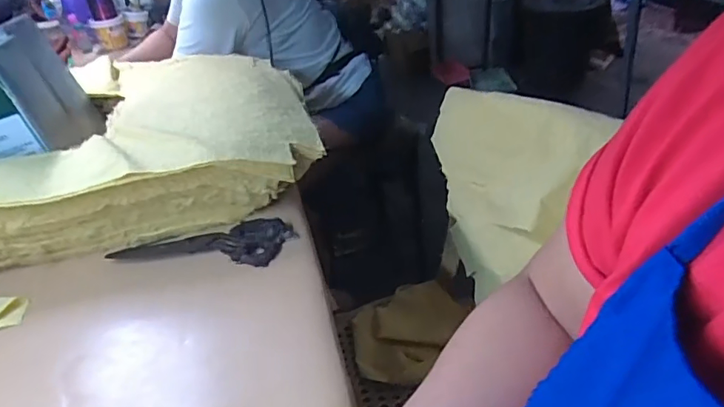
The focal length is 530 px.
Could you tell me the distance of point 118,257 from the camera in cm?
68.3

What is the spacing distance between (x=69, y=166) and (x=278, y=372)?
0.402 m

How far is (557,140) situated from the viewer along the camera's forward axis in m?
0.780

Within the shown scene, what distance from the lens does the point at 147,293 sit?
2.018 ft

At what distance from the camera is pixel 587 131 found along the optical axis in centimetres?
74.4

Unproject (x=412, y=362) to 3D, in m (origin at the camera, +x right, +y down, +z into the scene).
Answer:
(0.090, 0.284, 0.935)

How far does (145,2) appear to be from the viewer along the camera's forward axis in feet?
5.376

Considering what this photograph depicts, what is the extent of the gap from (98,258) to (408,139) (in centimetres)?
81.7

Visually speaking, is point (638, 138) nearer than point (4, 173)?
Yes

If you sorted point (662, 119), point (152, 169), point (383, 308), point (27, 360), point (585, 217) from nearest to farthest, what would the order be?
point (662, 119)
point (585, 217)
point (27, 360)
point (152, 169)
point (383, 308)

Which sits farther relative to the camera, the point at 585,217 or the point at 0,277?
the point at 0,277

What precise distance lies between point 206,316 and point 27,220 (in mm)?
266

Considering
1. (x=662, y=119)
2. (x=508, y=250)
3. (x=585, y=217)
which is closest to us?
(x=662, y=119)

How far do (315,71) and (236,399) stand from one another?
2.677ft

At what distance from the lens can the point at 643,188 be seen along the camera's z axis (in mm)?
222

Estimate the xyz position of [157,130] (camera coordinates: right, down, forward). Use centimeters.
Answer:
(-28.6, -10.2, 73.6)

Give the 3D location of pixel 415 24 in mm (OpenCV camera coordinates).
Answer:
(261, -870, 2559)

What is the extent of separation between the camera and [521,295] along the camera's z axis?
1.216ft

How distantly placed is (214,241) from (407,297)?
514mm

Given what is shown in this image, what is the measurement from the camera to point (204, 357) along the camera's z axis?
53.9 cm

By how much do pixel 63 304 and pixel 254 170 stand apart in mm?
276

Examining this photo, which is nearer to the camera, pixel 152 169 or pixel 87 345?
pixel 87 345

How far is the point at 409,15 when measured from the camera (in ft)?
8.242
